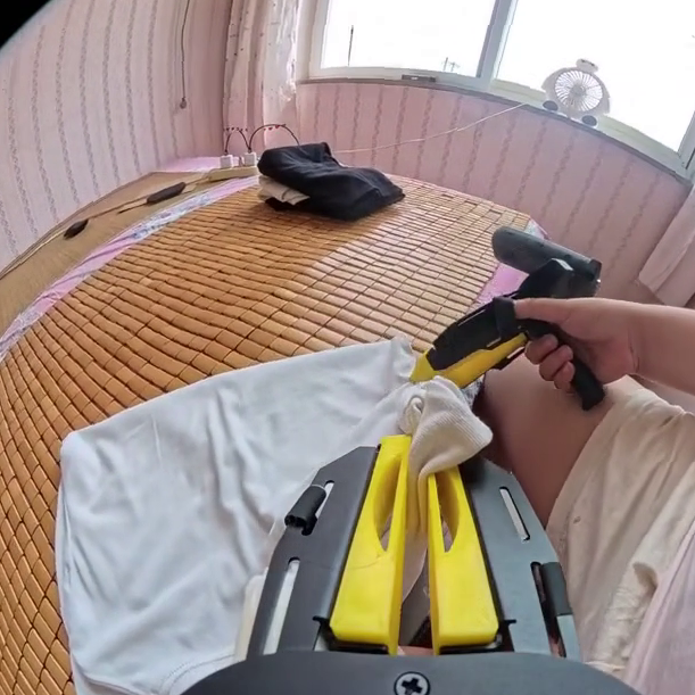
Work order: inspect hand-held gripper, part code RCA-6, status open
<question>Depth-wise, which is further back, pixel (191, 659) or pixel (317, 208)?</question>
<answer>Pixel (317, 208).</answer>
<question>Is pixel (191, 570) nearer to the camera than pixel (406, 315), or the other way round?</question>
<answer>Pixel (191, 570).</answer>
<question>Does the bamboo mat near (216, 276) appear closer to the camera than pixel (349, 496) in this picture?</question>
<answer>No.</answer>
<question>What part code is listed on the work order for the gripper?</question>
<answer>RCA-6</answer>
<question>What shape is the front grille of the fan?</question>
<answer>The front grille of the fan is round.</answer>
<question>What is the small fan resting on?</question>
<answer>The small fan is resting on the windowsill.</answer>
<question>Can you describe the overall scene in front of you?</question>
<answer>You are looking at a bed-like surface covered with a mat of small brown tiles, in a room with pink striped wallpaper and a bright window. Yellow and black gripper jaws are in the foreground by a white garment, and a person's hand holds a second similar gripper on the right. Folded dark clothing lies farther back, near a power strip.</answer>
